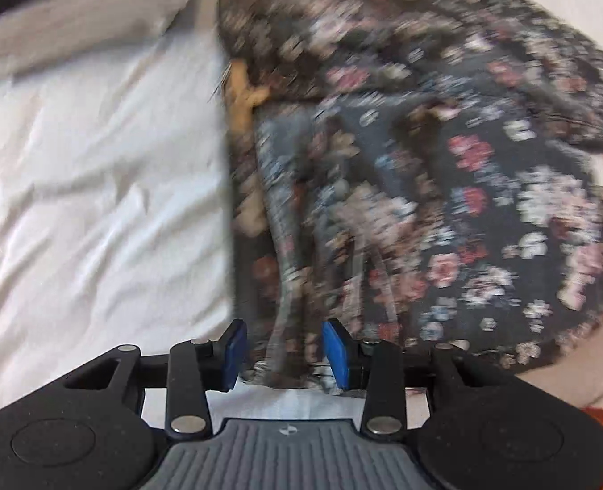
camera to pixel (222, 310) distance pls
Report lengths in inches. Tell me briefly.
About 7.0 inches from the camera.
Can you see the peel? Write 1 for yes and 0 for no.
0
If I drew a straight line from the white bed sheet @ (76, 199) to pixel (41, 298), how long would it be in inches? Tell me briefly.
2.9 inches
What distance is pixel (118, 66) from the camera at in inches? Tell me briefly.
8.2 inches.
